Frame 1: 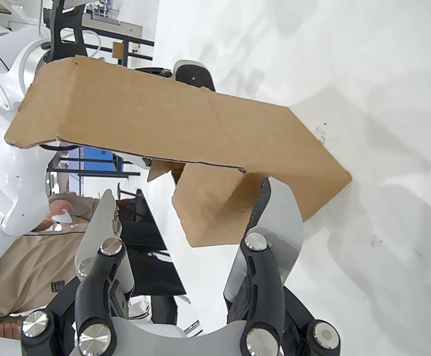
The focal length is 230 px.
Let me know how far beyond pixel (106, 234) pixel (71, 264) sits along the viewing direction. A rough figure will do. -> Around 0.59 metres, I think.
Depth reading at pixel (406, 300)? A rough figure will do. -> The depth is 0.12 metres.
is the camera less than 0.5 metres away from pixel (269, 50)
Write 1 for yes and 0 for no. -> 1
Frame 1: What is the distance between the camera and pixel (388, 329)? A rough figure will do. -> Around 0.12 metres.
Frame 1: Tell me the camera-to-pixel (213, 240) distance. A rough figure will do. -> Pixel (213, 240) sits about 0.15 metres away.
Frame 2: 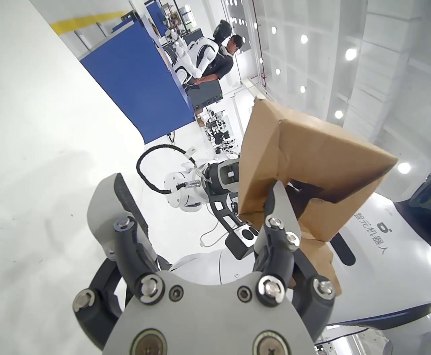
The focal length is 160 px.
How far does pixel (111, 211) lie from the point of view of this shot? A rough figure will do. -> That's 0.09 metres.
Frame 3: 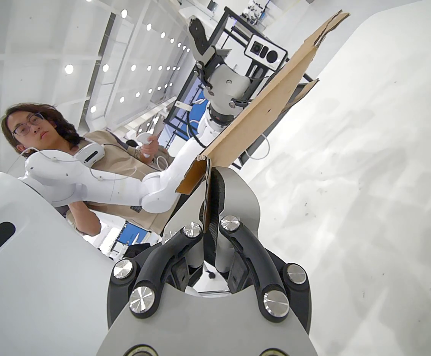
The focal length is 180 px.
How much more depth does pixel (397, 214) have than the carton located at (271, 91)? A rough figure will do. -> Looks like 0.08 metres.
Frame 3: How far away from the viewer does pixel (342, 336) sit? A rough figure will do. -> That's 0.19 metres.
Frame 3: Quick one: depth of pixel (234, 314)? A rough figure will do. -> 0.06 metres, roughly.
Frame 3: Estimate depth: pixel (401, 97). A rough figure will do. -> Roughly 0.26 metres from the viewpoint.
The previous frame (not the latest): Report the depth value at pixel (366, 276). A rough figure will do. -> Roughly 0.25 metres.
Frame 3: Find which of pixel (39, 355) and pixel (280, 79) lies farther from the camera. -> That would be pixel (39, 355).
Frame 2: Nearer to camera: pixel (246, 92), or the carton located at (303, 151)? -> The carton located at (303, 151) is nearer the lens.
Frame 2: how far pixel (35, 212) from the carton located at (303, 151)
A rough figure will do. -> The distance is about 0.33 metres.
